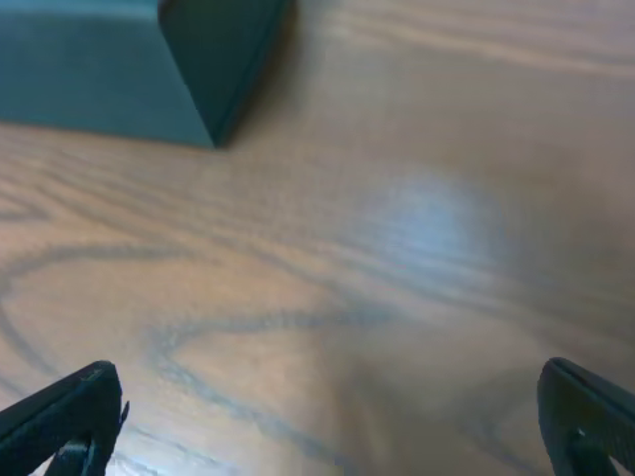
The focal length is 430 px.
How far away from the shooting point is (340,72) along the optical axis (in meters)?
0.28

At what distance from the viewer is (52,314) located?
208 millimetres

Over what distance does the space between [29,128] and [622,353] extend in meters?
0.35

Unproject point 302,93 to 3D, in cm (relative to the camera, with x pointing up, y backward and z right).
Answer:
(9.1, -26.9, -0.9)

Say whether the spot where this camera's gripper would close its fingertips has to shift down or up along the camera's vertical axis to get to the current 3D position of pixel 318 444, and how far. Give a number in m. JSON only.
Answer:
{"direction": "down", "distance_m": 0.048}

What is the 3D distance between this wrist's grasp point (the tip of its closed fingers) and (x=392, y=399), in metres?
0.09

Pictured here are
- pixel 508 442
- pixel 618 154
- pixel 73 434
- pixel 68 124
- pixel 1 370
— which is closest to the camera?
pixel 73 434

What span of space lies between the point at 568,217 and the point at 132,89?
0.744ft

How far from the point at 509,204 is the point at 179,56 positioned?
175 millimetres

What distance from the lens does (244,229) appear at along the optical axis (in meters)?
0.22

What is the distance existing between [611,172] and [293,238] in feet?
0.56

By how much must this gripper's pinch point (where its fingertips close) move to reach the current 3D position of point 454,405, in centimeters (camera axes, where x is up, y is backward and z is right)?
(-3.4, -7.9, 5.5)

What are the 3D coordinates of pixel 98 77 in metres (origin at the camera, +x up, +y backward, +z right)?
(0.080, -0.213, -0.109)

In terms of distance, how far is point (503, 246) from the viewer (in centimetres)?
20.6

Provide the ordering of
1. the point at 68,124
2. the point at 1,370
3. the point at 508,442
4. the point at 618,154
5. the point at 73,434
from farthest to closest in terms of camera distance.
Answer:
the point at 68,124
the point at 618,154
the point at 1,370
the point at 508,442
the point at 73,434

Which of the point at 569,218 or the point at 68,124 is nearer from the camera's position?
the point at 569,218

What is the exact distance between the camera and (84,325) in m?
0.20

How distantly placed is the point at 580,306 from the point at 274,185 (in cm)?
15.9

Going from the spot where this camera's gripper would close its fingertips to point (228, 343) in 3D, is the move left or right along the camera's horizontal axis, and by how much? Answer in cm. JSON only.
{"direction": "left", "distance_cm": 4.1}

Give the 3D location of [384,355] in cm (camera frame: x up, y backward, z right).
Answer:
(-5.1, -18.6, 2.9)

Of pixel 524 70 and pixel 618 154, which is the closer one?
pixel 618 154

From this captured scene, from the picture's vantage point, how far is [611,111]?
24.2cm

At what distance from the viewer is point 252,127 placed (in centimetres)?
25.7

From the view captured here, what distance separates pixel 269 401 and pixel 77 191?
16.3 centimetres

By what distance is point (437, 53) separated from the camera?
0.28m

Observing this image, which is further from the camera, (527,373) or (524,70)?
(524,70)

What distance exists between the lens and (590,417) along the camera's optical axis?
0.07 metres
